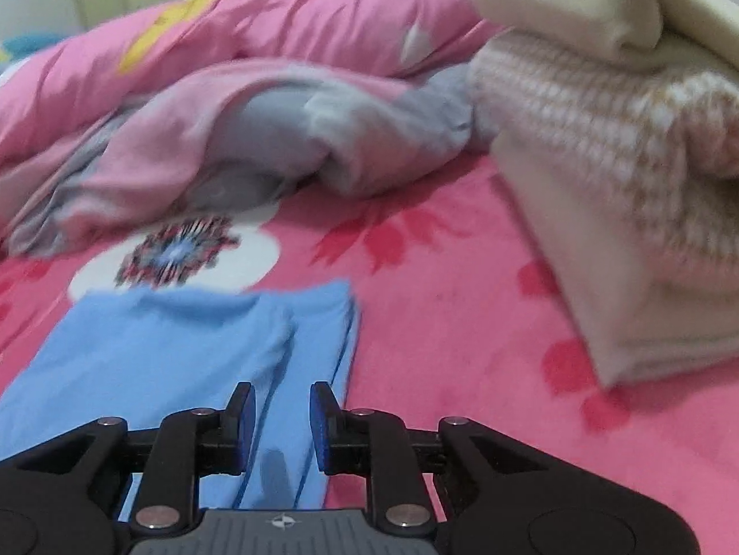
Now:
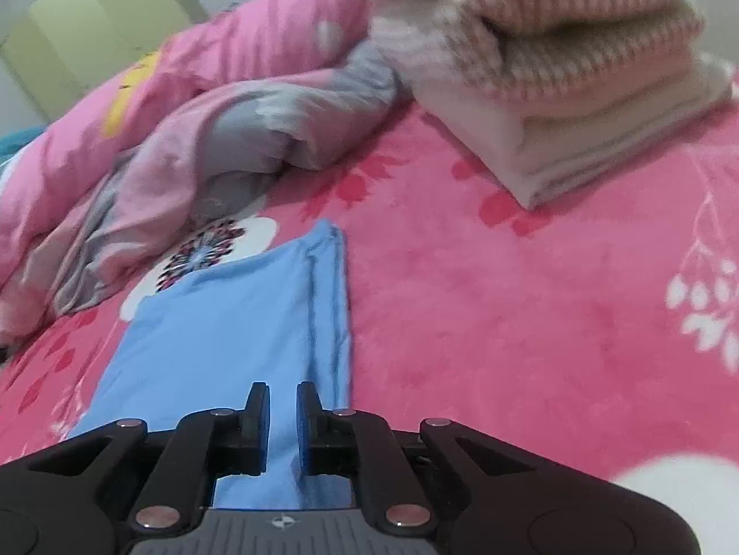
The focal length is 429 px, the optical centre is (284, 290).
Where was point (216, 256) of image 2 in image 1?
[194, 264]
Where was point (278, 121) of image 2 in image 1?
[326, 128]
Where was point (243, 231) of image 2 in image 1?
[236, 242]
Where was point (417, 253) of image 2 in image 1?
[452, 395]
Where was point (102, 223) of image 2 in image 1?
[84, 169]
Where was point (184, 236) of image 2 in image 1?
[170, 215]
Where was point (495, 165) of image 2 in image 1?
[583, 306]
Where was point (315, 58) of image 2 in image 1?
[389, 64]
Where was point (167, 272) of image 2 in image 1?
[135, 256]
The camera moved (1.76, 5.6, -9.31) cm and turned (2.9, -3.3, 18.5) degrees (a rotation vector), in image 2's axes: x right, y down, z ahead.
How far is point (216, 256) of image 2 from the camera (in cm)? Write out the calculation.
Same point in image 1: (194, 264)
Lens distortion: small
Corrected for the turn = (194, 264) rotated by (-2.9, 3.3, -18.5) degrees = (219, 311)
Shift in y = 311 − 256 = 55 px
Pixels from centre = 311 − 290 = 21 px
Depth = (focal length × move down − pixels from centre × move ahead) ÷ shift = (429 × 5.6 − 21 × (-9.31)) ÷ 55 = (2402.4 − (-195.51)) ÷ 55 = 2597.91 ÷ 55 = 47.2 cm
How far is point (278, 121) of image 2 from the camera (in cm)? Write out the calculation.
Same point in image 1: (326, 128)
Lens distortion: too large to triangulate
Depth by eye ≈ 41.3 cm
